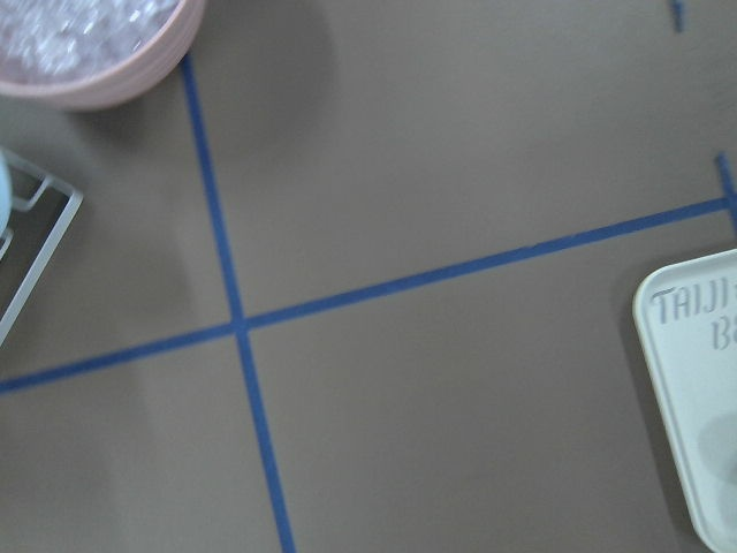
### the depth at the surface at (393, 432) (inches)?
About 15.9 in

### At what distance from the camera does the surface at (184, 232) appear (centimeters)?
About 41.5 cm

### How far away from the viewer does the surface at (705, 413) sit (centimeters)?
About 40.8 cm

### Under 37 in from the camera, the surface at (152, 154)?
Yep

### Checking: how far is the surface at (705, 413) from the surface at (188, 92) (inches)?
About 18.6 in

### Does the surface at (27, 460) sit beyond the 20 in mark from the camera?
Nope

